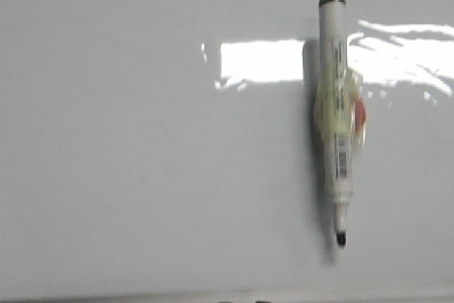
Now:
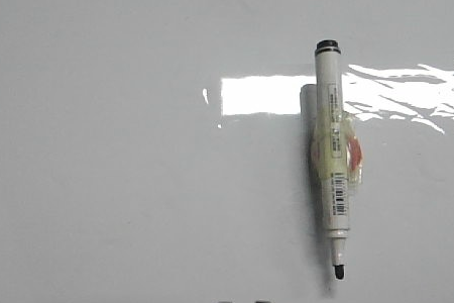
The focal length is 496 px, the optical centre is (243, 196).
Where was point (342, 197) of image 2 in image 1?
[345, 160]
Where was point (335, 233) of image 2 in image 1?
[338, 199]
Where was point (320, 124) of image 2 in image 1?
[323, 82]
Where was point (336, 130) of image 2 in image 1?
[340, 87]
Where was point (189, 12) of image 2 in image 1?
out of view
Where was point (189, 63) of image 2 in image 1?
[184, 19]
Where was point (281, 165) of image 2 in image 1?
[283, 128]
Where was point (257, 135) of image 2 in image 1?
[258, 97]
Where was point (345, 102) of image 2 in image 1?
[351, 59]
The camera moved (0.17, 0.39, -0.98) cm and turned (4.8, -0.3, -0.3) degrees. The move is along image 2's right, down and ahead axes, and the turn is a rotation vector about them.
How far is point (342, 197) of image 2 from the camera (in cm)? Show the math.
Same point in image 1: (345, 160)
Lens distortion: small
Corrected for the turn = (345, 160) rotated by (-4.8, 0.3, 0.3) degrees = (348, 202)
Shift in x = 348 - 342 = 6 px, too small to triangulate
Depth: about 27.7 cm
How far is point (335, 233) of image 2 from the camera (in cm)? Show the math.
Same point in image 1: (338, 199)
Lens distortion: small
Corrected for the turn = (338, 199) rotated by (-4.8, 0.3, 0.3) degrees = (341, 241)
Shift in y = 241 - 233 = 8 px, too small to triangulate
Depth: about 27.4 cm
